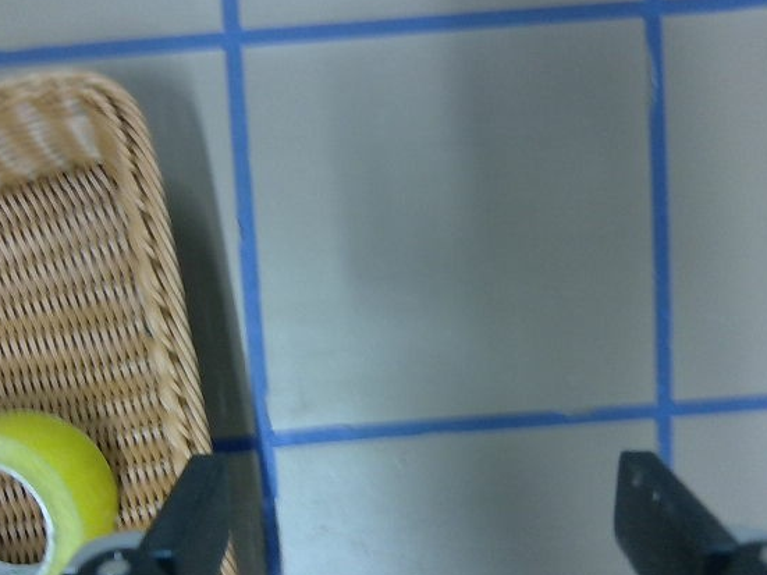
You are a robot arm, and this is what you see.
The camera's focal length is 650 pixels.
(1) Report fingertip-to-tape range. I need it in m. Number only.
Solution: 0.256
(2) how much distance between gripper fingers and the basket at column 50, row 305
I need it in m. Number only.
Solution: 0.287
